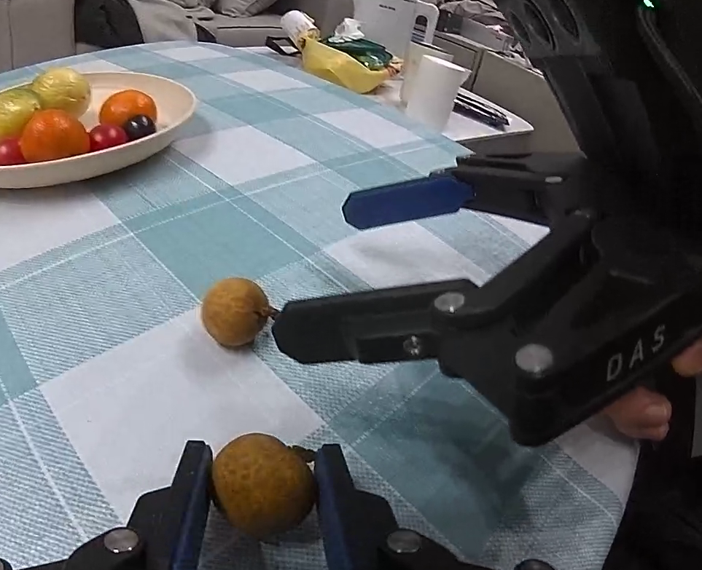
point (106, 251) distance from viewpoint: 201 mm
point (144, 460) to point (243, 257) straight line: 119 mm
depth order point (498, 251) vs point (149, 400) - farther: point (498, 251)
farther from camera (point (151, 107) vs point (243, 257)): point (151, 107)
estimated 3D distance, point (151, 107) to point (498, 251): 263 mm
point-to-point distance point (106, 251)–point (213, 198): 78 mm
distant one of point (144, 460), point (213, 198): point (213, 198)
